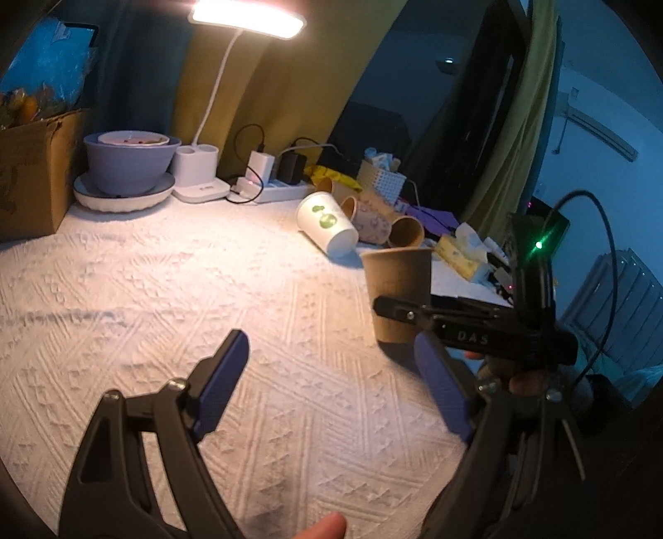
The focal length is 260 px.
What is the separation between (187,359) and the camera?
0.482 ft

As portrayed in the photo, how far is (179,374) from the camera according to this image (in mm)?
135

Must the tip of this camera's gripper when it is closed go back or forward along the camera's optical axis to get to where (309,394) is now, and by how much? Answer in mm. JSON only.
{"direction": "forward", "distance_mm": 35}

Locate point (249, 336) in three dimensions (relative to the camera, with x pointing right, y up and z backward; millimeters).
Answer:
(-65, -54, -190)

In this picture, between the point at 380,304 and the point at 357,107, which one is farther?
the point at 357,107

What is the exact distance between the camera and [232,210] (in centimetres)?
37.4

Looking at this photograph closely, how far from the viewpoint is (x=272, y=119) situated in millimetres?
437

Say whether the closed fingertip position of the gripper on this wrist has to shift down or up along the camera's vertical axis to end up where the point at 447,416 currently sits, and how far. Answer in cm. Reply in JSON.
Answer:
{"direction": "down", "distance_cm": 2.0}

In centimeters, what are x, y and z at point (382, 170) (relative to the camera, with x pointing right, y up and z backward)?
(12.6, 23.9, -58.0)

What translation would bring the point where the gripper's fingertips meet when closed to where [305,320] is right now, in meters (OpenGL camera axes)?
(-0.024, -0.014, -0.102)

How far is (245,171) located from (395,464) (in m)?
0.516

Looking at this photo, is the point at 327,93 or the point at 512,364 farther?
the point at 327,93

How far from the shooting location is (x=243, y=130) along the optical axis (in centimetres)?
41.1

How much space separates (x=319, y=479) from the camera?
11.1 cm

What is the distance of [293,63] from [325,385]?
0.525 meters

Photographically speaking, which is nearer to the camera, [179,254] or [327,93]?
[179,254]

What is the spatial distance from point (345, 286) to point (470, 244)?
0.362 m

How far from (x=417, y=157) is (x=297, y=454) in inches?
48.45

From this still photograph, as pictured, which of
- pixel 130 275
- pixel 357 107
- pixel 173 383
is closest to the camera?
pixel 173 383

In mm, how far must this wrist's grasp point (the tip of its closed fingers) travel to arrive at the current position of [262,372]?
73

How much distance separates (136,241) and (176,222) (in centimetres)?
7.5

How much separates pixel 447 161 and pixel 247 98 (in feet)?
3.437

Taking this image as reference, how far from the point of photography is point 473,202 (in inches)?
42.55

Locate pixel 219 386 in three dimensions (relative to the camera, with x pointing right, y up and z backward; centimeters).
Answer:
(-4.1, -4.3, -7.9)

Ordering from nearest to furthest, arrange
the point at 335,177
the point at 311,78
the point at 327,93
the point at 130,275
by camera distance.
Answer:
the point at 130,275 → the point at 311,78 → the point at 327,93 → the point at 335,177

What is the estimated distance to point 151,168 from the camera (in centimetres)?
26.1

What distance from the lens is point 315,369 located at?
188 mm
